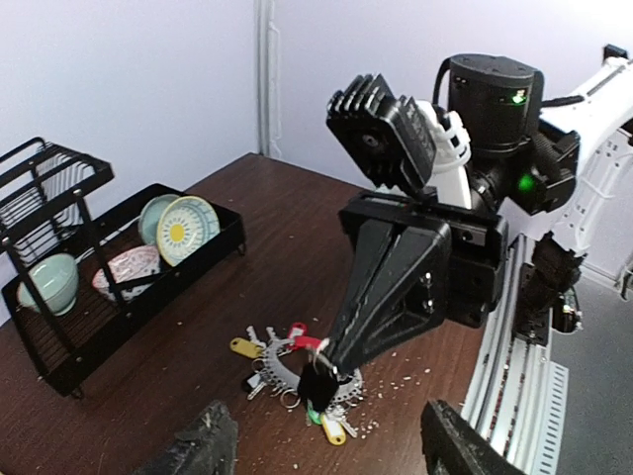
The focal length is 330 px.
### From the camera's view, which side of the gripper, right or left, is the same side the yellow tag at pixel <242, 346> is on?
Left

### Would the yellow tag at pixel <242, 346> need a longer hook than the black tag at pixel <317, 388> to pull it in to the camera?
Yes

